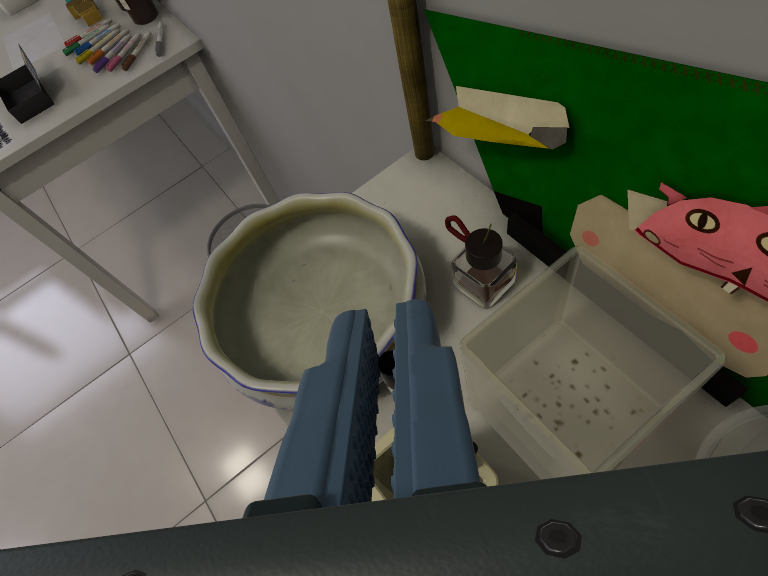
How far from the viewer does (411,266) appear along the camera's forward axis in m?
0.417

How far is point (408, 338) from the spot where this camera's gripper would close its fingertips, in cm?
2.6

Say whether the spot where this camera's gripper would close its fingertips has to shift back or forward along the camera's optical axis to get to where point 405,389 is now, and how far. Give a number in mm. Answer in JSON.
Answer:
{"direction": "back", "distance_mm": 45}

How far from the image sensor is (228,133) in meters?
1.471

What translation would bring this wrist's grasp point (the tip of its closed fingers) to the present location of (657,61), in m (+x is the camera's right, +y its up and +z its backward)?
(0.152, 0.141, -0.128)

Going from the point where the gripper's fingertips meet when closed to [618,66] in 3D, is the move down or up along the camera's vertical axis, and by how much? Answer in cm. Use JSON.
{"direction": "up", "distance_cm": 14.8}

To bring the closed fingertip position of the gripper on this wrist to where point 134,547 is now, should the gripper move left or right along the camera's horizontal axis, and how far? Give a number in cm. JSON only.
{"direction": "left", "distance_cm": 3.3}

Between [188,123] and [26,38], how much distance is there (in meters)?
0.898

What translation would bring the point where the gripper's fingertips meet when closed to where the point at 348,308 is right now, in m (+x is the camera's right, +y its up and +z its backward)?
(-0.035, -0.006, -0.325)

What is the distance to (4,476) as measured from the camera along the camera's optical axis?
1.572m

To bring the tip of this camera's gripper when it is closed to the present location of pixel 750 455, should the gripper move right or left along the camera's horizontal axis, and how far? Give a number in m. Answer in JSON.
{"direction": "right", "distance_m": 0.042}

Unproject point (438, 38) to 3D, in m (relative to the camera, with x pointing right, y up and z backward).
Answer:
(0.046, 0.213, -0.426)

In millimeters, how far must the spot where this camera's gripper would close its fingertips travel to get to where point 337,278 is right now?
348

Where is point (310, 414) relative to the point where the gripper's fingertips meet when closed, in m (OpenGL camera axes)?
(-0.017, -0.013, 0.047)

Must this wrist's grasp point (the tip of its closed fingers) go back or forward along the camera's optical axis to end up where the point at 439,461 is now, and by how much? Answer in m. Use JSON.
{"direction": "back", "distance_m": 0.067}

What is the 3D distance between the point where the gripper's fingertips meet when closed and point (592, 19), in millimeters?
262

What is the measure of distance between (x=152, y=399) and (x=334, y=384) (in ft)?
5.598

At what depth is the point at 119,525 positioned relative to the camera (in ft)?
4.698

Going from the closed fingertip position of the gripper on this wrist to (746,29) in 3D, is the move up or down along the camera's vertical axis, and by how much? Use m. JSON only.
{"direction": "up", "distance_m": 0.136}

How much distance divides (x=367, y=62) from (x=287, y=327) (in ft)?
1.067
